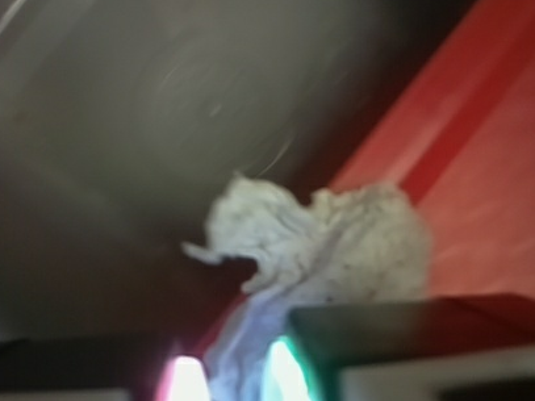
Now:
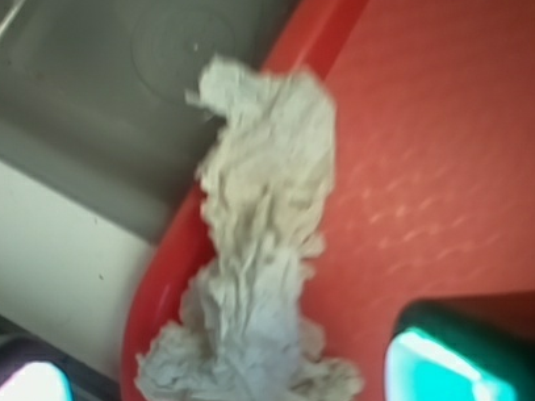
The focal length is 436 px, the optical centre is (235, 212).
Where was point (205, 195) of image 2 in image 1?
moved
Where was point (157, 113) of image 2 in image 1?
[151, 192]
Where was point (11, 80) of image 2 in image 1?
out of view
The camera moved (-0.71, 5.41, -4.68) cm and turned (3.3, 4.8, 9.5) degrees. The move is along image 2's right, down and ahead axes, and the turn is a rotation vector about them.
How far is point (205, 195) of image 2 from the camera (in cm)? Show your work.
In image 1: it moved, so can't triangulate
Estimated depth ≈ 11.7 cm
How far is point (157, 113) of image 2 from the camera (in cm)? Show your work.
In image 1: (151, 192)
Lens distortion: small
With the camera's turn undone = (151, 192) rotated by (-3.3, -4.8, -9.5) degrees = (112, 234)
Parallax in y = 234 − 113 = 121 px
Pixels from centre = 234 − 212 = 22 px
Depth = (focal length × move down − pixels from centre × move ahead) / parallax = (436 × 5.41 − 22 × (-4.68)) / 121 = (2358.76 − (-102.96)) / 121 = 2461.72 / 121 = 20.3 cm
